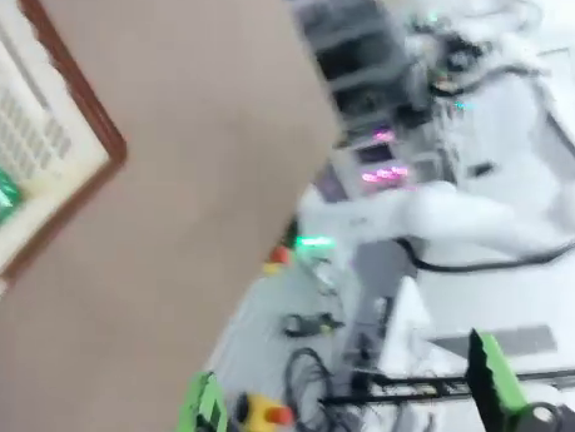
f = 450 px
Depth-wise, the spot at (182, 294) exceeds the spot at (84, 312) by 5 inches.
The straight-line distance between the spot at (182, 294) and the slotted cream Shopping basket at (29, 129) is 13 inches.
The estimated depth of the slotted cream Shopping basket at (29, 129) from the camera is 14 inches.
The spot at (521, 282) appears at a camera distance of 128 inches.
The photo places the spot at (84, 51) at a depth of 21 inches.
